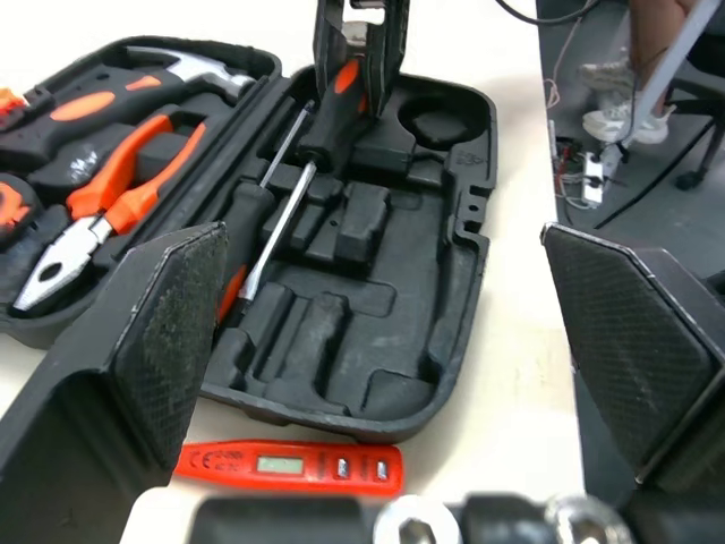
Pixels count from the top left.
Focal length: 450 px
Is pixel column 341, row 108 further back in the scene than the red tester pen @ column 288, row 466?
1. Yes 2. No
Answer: 1.
